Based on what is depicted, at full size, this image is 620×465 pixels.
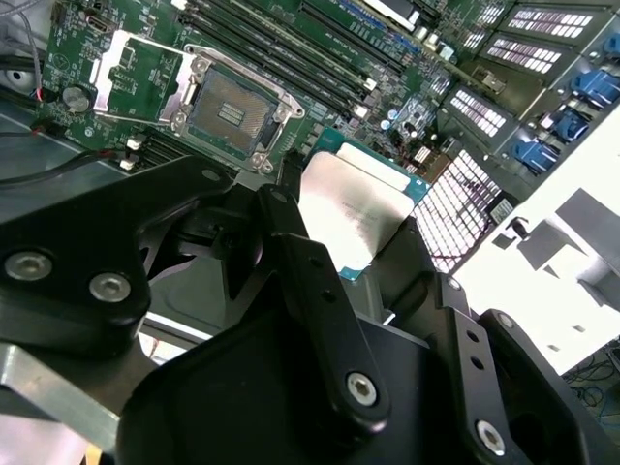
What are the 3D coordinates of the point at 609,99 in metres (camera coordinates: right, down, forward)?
(0.145, -0.063, 0.182)

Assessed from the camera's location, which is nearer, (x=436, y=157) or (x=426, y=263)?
(x=426, y=263)

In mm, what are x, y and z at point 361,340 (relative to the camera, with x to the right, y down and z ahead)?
(10, 21, 73)

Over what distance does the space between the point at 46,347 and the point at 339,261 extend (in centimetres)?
11.0

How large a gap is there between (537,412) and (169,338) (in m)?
0.203

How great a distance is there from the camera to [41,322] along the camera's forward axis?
0.191 feet

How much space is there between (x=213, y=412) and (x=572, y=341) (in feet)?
1.829

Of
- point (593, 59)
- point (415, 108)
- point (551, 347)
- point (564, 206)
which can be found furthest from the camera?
point (551, 347)

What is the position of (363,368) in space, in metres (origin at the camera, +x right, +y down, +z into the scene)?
(0.010, 0.024, 0.067)

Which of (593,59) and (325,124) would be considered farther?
(325,124)

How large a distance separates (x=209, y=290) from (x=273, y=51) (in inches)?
7.17

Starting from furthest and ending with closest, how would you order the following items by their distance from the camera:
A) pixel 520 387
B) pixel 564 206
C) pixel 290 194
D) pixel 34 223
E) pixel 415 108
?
pixel 564 206
pixel 415 108
pixel 290 194
pixel 520 387
pixel 34 223

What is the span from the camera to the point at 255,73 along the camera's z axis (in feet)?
0.962

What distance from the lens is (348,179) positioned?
0.461ft

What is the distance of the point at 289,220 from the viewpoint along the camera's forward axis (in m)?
0.103

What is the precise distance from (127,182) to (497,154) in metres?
0.196

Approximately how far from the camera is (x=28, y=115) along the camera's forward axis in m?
0.322

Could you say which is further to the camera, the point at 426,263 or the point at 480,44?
the point at 480,44

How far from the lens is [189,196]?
0.096 meters

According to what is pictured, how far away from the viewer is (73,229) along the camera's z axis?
0.072m

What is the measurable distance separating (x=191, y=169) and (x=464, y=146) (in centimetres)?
23.6

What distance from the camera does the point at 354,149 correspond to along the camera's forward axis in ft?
0.467

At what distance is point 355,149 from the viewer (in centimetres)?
14.2
